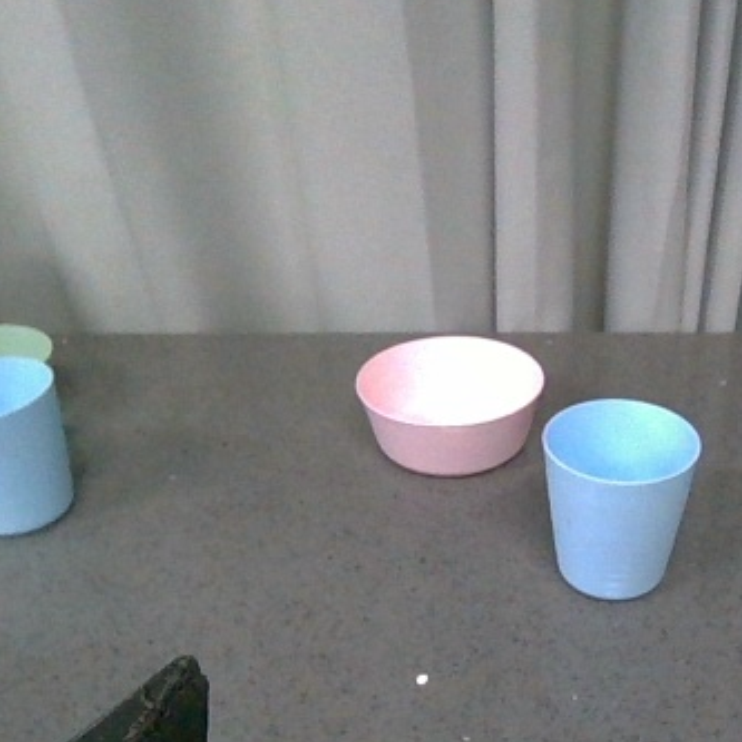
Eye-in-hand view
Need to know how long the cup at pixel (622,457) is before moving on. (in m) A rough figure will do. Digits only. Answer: 0.11
